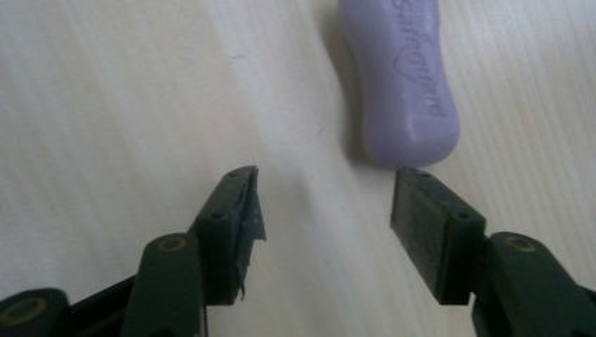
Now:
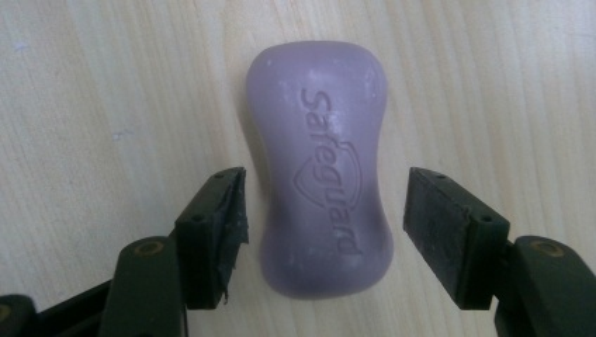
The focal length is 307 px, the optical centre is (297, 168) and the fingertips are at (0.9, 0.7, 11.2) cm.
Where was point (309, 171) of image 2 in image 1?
[403, 56]
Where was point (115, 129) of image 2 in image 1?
[230, 54]
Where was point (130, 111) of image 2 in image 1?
[240, 39]
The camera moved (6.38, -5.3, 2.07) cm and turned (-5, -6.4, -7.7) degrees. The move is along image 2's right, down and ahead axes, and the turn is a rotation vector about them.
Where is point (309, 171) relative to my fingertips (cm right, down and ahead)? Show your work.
Same point in image 1: (403, 56)
Lens distortion: small
Corrected for the turn = (403, 56) rotated by (5, 6.4, 7.7) degrees = (465, 37)
Parallax in x = 465 - 309 = 156 px
Pixels from centre = 465 - 297 = 168 px
Depth = (focal length * move right - pixels from centre * move ahead) / parallax = (307 * 6.38 - 168 * 2.07) / 156 = (1958.66 - 347.76) / 156 = 1610.9 / 156 = 10.3 cm
Right of the camera = (x - centre x) * depth / focal length = (309 - 297) * 10.3 / 307 = 0.4 cm
Down from the camera = (y - centre y) * depth / focal length = (171 - 168) * 10.3 / 307 = 0.1 cm
From the fingertips = (right, down, depth) - fingertips = (0.4, 0.1, 10.3) - (0.9, 0.7, 11.2) = (-0.5, -0.6, -0.9) cm
Is that point where the fingertips would close? yes
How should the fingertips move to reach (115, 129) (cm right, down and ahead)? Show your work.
Same point in image 1: (230, 54)
Lens distortion: small
Corrected for the turn = (230, 54) rotated by (5, 6.4, 7.7) degrees = (281, 19)
Parallax in x = 281 - 115 = 166 px
Pixels from centre = 281 - 297 = -16 px
Depth = (focal length * move right - pixels from centre * move ahead) / parallax = (307 * 6.38 - (-16) * 2.07) / 166 = (1958.66 - (-33.12)) / 166 = 1991.78 / 166 = 12.0 cm
Right of the camera = (x - centre x) * depth / focal length = (115 - 297) * 12.0 / 307 = -7.1 cm
Down from the camera = (y - centre y) * depth / focal length = (129 - 168) * 12.0 / 307 = -1.5 cm
From the fingertips = (right, down, depth) - fingertips = (-7.1, -1.5, 12.0) - (0.9, 0.7, 11.2) = (-8.0, -2.2, 0.8) cm
Is that point where the fingertips would close? no
